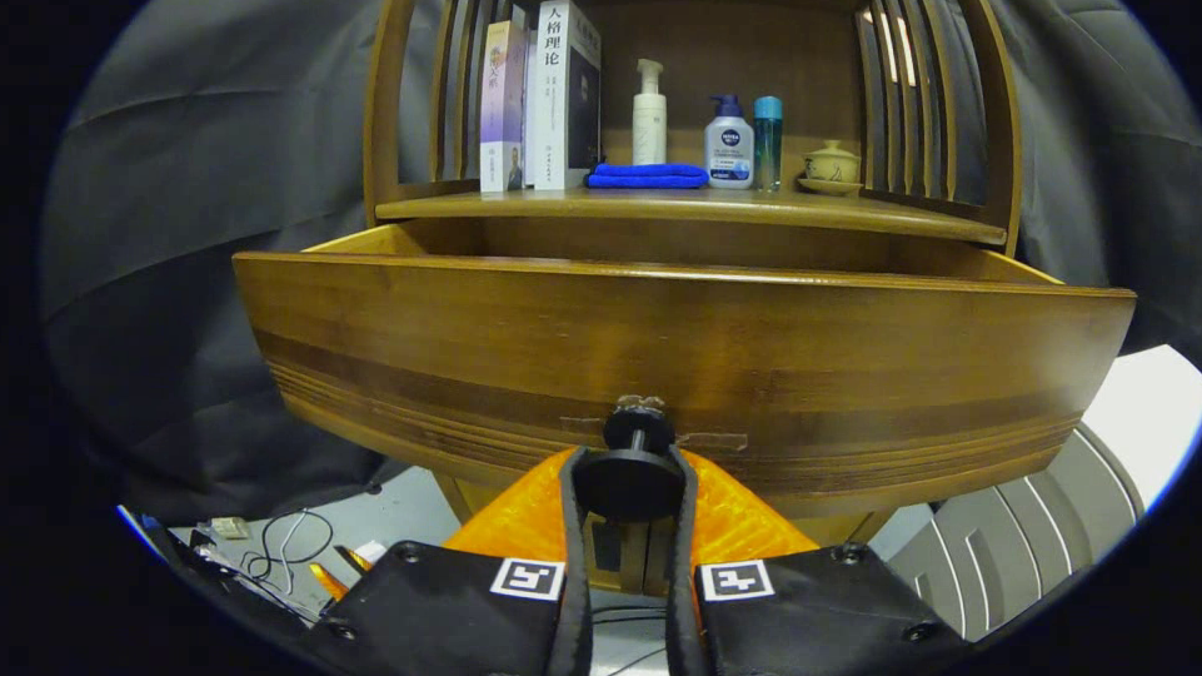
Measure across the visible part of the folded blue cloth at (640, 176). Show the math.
Physical size: about 13.3 cm
Opposite edges: (588, 176), (707, 176)
Apparent size = 707 - 588 = 119 px
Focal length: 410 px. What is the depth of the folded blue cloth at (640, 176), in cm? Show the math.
Distance from the camera = focal length * physical size / apparent size = 410 * 13.3 / 119 = 45.8 cm
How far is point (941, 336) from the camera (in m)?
0.14
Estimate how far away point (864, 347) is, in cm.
14.4
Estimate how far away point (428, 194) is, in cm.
37.9
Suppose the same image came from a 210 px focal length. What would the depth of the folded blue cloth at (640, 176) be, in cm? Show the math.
Distance from the camera = focal length * physical size / apparent size = 210 * 13.3 / 119 = 23.5 cm
